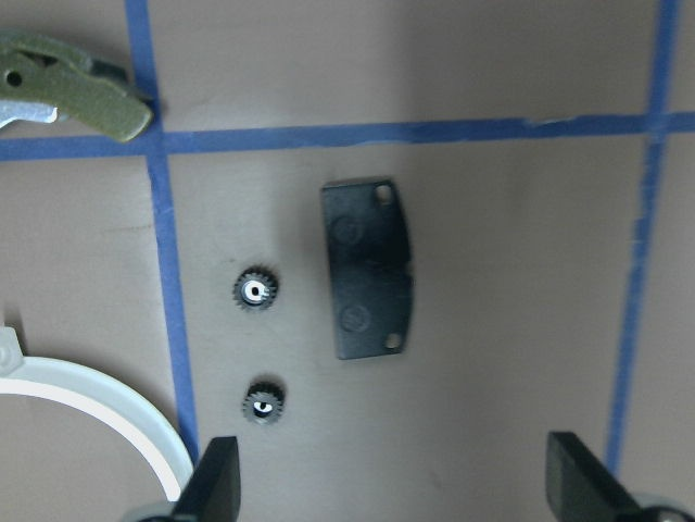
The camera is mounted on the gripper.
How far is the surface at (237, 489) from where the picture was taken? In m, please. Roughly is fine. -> Around 0.14 meters
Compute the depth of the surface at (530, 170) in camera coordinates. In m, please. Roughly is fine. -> Around 0.25 meters
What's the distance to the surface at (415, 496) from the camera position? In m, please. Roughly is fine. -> Around 0.29 meters
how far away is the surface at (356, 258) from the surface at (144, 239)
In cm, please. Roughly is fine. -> Around 11 centimeters
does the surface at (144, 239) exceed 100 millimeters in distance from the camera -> Yes
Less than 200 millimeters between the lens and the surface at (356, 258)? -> No
